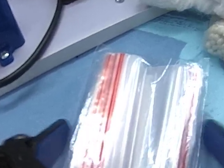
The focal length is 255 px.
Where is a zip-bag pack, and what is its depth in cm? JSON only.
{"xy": [139, 126], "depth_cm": 14.0}
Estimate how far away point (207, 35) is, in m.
0.19
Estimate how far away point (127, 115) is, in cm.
14.3
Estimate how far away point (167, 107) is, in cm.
14.7
